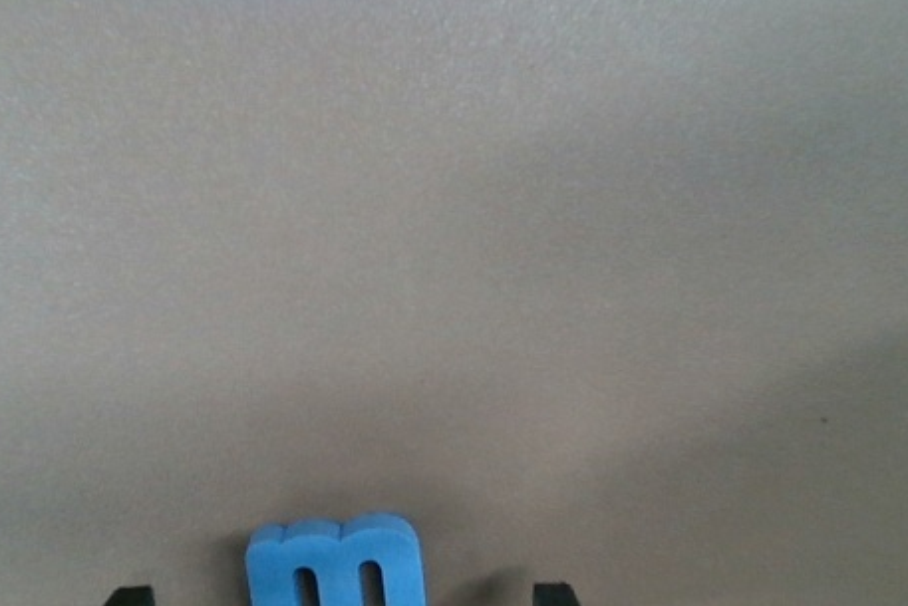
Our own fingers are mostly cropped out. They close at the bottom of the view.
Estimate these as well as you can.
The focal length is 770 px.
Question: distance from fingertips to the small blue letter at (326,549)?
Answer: 1.4cm

